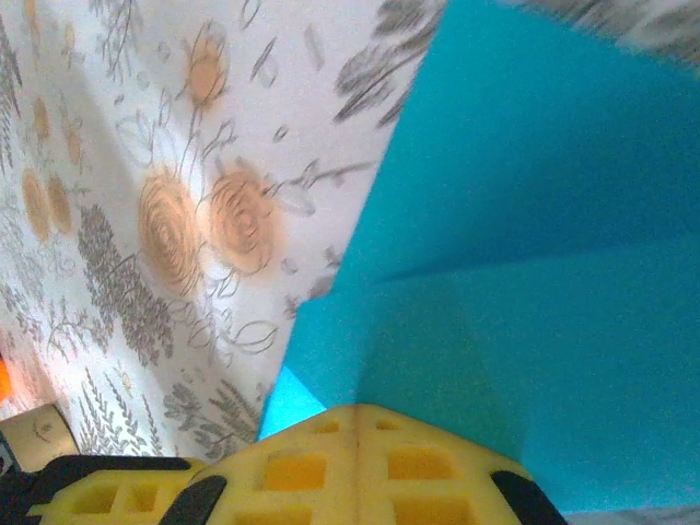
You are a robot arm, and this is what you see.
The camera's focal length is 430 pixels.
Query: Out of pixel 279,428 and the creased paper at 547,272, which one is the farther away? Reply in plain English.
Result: It would be pixel 279,428.
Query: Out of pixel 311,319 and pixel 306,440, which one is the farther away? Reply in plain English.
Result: It would be pixel 311,319.
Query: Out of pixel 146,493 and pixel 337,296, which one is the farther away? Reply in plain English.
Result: It would be pixel 146,493.
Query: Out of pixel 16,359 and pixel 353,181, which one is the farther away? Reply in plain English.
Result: It would be pixel 16,359.
